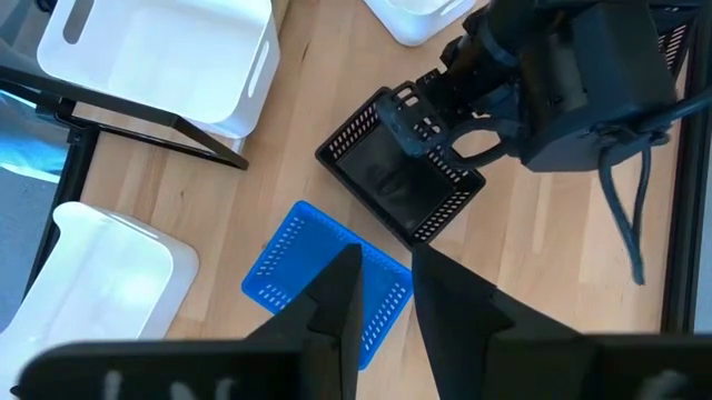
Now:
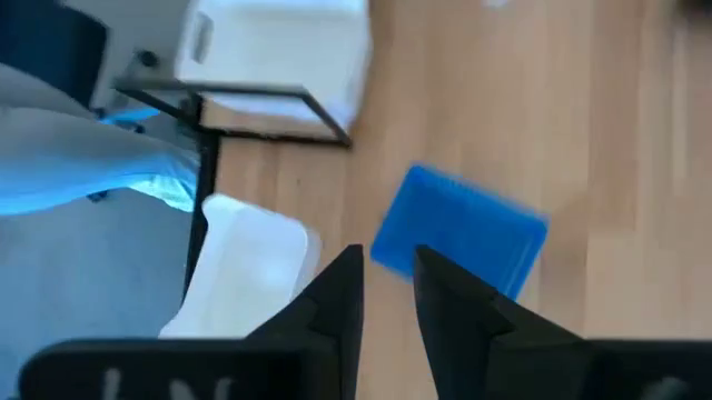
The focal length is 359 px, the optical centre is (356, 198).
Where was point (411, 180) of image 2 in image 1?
[296, 213]
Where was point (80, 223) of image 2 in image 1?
out of view
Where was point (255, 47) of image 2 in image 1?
[151, 40]
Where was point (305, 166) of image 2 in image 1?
[191, 178]
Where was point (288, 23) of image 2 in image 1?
[193, 23]
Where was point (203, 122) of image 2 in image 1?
[75, 111]
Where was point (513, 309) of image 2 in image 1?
on the gripper
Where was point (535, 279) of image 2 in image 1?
[403, 325]
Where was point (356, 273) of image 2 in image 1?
on the gripper
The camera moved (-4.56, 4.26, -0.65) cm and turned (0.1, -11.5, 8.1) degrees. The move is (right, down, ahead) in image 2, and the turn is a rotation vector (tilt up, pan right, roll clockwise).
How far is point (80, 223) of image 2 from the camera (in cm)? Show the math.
In image 1: out of view, so can't triangulate
Depth: about 146.7 cm
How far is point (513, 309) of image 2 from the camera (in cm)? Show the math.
In image 1: it moves with the camera, so can't triangulate
Depth: about 6.5 cm
